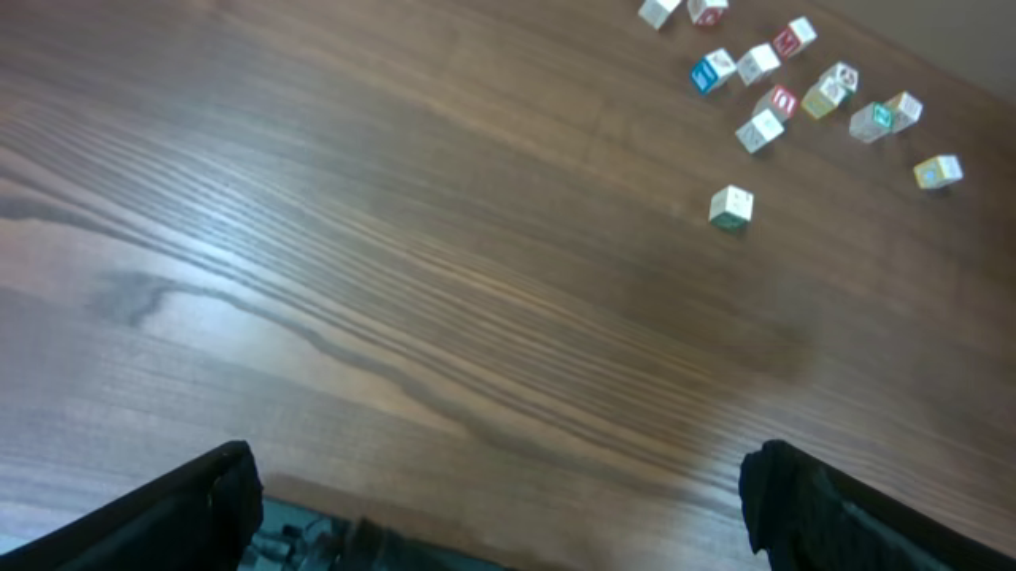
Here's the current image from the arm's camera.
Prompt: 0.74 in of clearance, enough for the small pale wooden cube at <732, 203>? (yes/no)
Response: No.

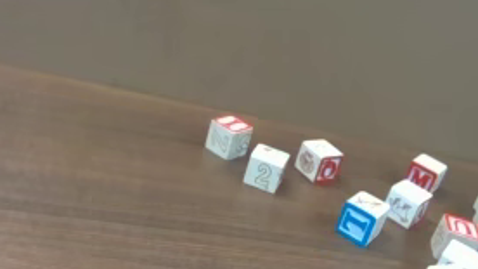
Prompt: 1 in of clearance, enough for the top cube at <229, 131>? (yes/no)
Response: No.

